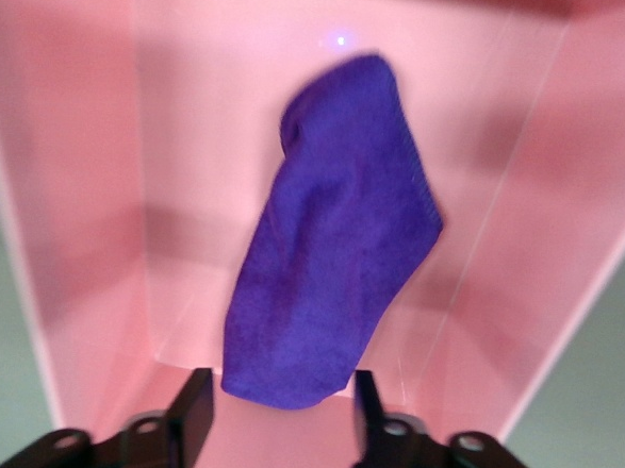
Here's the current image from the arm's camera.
**What depth would a depth sensor at the camera report for pixel x=589, y=1? Answer in a sentence.**
From where the picture was taken, pixel x=589, y=1 is about 18.0 centimeters away.

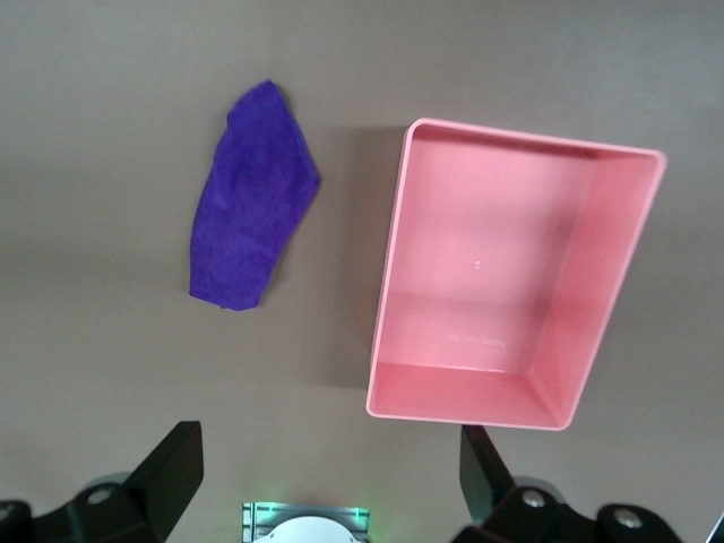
**What depth would a depth sensor at the camera report for pixel x=62, y=317? Answer in a sentence.**
From where the picture was taken, pixel x=62, y=317 is about 54.4 centimeters away.

